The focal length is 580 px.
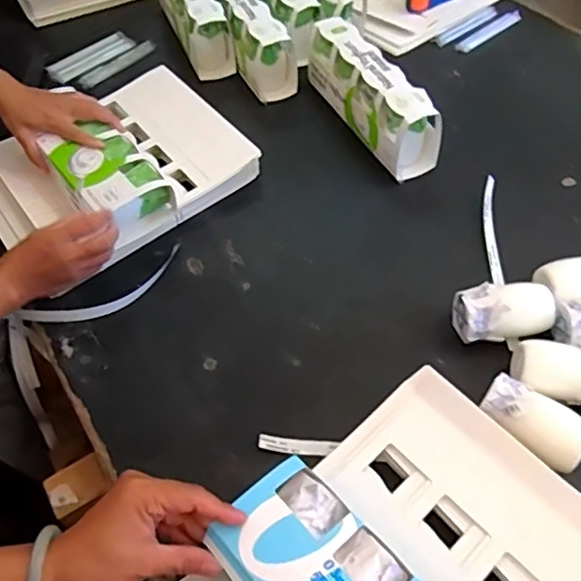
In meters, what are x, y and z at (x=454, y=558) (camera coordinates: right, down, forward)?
(0.137, 0.224, 0.485)

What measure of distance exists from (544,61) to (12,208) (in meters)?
0.837

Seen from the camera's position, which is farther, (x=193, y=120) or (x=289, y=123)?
(x=289, y=123)

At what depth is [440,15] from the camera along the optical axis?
1.014 metres

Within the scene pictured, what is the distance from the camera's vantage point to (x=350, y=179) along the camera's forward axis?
2.605ft

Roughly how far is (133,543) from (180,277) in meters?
0.345

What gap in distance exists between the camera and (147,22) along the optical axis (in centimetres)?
103.1

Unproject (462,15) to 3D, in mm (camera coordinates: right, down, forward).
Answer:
(300, -480, 1008)

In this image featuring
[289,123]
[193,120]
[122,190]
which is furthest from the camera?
[289,123]

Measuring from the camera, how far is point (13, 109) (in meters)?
0.699

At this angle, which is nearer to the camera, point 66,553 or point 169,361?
point 66,553

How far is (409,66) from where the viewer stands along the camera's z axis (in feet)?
3.079

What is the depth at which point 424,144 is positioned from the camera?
773 millimetres

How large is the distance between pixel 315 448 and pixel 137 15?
86.8 cm

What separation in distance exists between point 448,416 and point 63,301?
17.32 inches

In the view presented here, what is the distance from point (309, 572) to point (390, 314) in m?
0.318

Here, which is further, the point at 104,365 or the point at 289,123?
the point at 289,123

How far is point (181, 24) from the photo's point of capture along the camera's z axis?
0.957m

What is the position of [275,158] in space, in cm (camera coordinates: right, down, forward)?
(-2.1, -18.7, 82.4)

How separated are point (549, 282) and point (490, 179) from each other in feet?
0.579

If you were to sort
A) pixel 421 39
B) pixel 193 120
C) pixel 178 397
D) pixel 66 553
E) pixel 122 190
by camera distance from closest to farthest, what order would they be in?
pixel 66 553 < pixel 178 397 < pixel 122 190 < pixel 193 120 < pixel 421 39

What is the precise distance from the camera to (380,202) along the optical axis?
0.770 metres

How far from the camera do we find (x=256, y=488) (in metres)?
0.456
